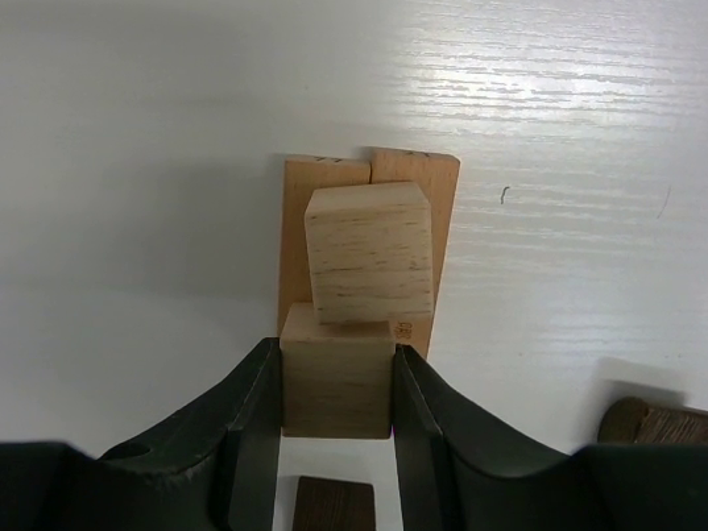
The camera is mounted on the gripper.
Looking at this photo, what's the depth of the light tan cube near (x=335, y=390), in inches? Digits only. 5.3
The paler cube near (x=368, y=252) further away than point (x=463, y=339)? no
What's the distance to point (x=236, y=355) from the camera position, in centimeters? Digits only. 18.1
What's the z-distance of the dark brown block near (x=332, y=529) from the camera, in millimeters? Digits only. 178
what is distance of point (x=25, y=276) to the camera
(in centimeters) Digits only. 17.2
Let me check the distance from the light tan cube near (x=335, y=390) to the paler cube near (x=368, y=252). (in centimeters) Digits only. 3.8
